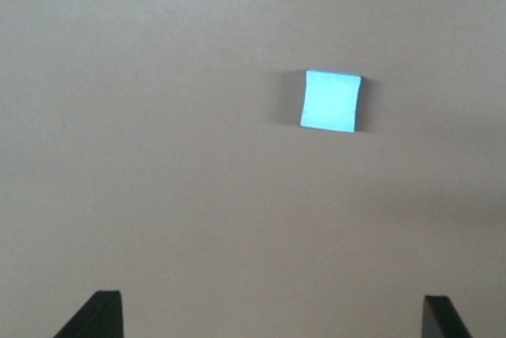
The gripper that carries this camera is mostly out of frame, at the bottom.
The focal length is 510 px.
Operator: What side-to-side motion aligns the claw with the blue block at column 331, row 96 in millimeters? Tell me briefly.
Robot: Should be 41 millimeters to the right.
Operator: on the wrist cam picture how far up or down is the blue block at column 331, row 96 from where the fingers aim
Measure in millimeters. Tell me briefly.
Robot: Around 65 millimeters up, I think.
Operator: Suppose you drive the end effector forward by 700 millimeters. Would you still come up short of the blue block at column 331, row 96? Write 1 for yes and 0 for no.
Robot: 0
